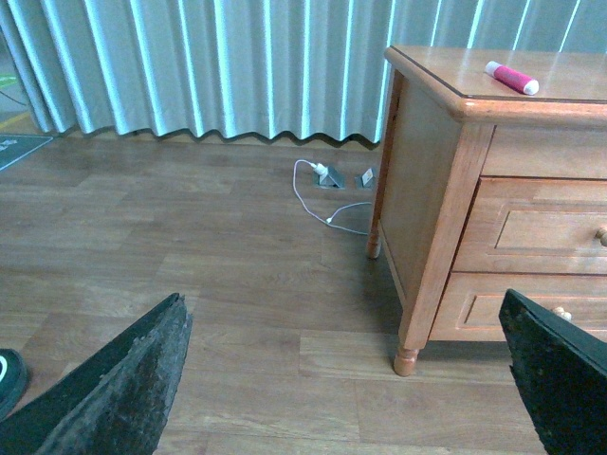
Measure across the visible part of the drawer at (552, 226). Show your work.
Real size ≈ 18.2 cm
Edge pixels: (467, 224), (600, 228)
Size in pixels = √((600 − 467)² + (228 − 224)²) = 133 px
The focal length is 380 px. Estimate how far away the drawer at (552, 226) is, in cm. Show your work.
Distance = focal length × real size ÷ size in pixels = 380 × 18.2 ÷ 133 = 52.0 cm
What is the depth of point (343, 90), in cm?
155.9
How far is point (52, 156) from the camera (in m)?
1.559
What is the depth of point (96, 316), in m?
0.826
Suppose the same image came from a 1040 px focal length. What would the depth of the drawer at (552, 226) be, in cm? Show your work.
Distance = focal length × real size ÷ size in pixels = 1040 × 18.2 ÷ 133 = 142.3 cm
